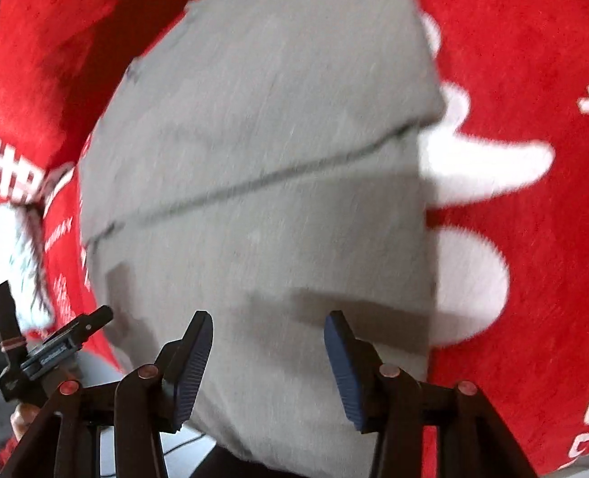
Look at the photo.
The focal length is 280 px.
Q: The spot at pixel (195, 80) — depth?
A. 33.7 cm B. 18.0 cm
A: B
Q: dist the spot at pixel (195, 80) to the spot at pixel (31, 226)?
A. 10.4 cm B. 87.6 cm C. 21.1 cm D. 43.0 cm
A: B
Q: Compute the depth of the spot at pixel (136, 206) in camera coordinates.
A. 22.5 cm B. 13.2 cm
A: A
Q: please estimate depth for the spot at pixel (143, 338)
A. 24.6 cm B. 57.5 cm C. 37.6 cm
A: A
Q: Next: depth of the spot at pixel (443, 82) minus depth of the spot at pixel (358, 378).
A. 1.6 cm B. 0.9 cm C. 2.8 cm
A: C
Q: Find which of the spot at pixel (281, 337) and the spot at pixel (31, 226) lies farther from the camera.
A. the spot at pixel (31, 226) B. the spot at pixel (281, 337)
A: A
